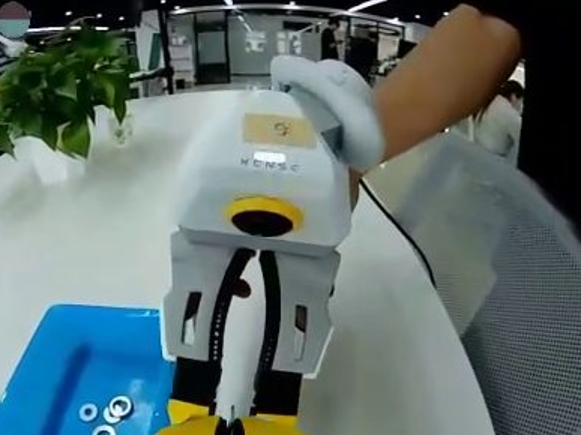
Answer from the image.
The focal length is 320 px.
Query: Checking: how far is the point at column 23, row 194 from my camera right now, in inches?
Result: I'd say 19.9 inches.
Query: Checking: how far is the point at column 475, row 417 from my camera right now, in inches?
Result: I'd say 7.8 inches.
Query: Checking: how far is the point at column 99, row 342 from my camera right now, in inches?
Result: I'd say 8.5 inches.
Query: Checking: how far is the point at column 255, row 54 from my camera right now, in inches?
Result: I'd say 217.1 inches.
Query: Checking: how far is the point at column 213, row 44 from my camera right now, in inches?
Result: I'd say 211.0 inches.
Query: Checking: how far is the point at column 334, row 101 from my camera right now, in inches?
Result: I'd say 4.5 inches.
